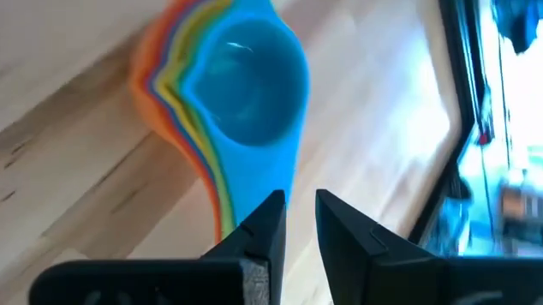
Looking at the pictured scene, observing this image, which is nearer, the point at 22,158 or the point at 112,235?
the point at 22,158

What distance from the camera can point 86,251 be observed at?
0.506 ft

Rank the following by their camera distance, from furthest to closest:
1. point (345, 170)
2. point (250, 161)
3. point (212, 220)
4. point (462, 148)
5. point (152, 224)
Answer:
point (462, 148) > point (345, 170) > point (212, 220) > point (152, 224) > point (250, 161)

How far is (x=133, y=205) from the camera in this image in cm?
16.6

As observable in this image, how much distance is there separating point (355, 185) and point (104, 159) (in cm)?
24.0

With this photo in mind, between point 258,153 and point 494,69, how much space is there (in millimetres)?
549

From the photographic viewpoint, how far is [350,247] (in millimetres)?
69

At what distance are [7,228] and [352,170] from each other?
26.8 centimetres

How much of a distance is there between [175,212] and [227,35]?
4.57 inches

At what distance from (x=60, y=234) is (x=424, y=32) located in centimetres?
41.7

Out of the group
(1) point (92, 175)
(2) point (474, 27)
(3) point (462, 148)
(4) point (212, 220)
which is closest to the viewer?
(1) point (92, 175)

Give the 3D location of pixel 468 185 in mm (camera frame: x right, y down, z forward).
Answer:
(336, 56, 465)

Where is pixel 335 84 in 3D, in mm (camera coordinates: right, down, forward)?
(60, -64, 260)

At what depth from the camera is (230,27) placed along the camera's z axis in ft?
0.39

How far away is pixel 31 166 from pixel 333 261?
0.479 feet

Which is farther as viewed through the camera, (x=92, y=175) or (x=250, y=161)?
(x=92, y=175)

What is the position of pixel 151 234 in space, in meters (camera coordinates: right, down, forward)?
(-0.075, 0.051, 0.175)

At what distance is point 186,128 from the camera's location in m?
0.12

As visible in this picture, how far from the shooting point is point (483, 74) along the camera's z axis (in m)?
0.45

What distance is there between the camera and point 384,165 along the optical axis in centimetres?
33.6

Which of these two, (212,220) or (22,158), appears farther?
(212,220)

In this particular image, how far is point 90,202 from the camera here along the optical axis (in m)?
0.15

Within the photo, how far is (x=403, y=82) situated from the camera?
1.105 feet
